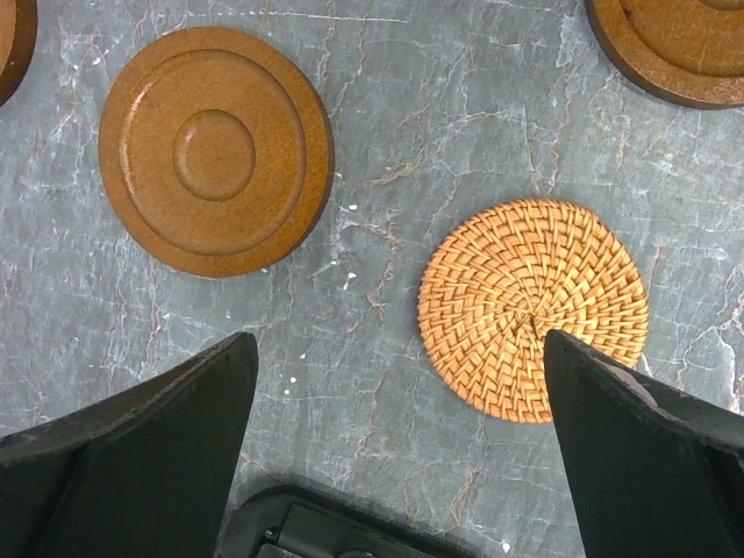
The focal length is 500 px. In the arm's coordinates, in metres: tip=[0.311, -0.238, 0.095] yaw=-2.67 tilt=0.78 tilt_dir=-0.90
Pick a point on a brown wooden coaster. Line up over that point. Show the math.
Brown wooden coaster: pixel (216, 156)
Going straight down, the gripper lands at: (432, 300)
Offset right in the picture ≈ -0.097 m
Offset up in the picture ≈ 0.065 m
Picture right, in the arm's axes = (cos(yaw), sin(yaw)) = (cos(-2.67), sin(-2.67)) = (-0.891, -0.454)
Picture up, in the arm's axes = (-sin(yaw), cos(yaw)) = (0.454, -0.891)
Move = offset right × picture right + offset up × picture up = -0.097 × (-0.891, -0.454) + 0.065 × (0.454, -0.891) = (0.116, -0.014) m
Goal = tip + move = (0.311, -0.238) + (0.116, -0.014) = (0.427, -0.252) m
Length of the move = √(0.116² + (-0.014)²) = 0.117 m
Already lined up (within 0.02 m)? 0.117 ≥ 0.02, so no
